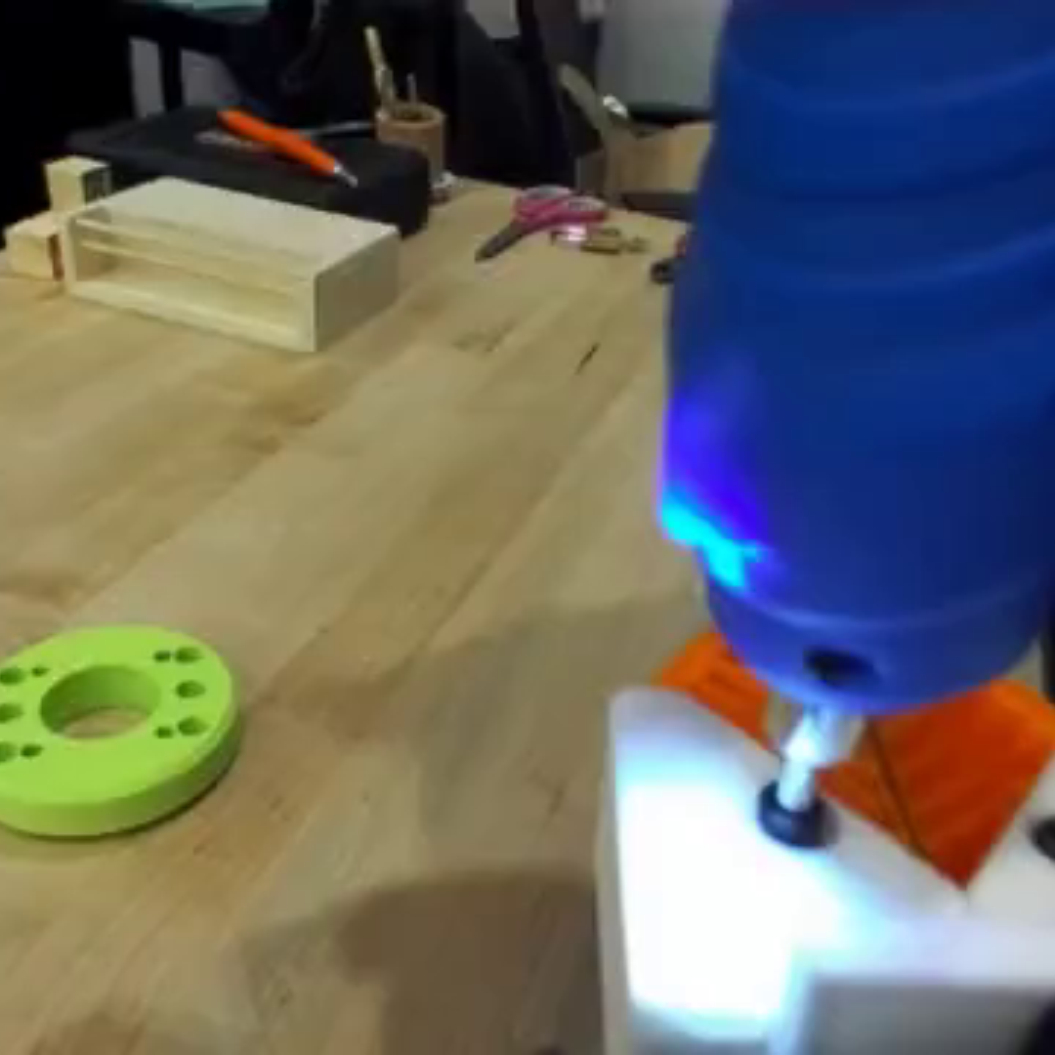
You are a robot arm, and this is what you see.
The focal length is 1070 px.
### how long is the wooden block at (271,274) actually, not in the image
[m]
0.211

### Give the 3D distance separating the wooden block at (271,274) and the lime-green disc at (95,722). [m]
0.359

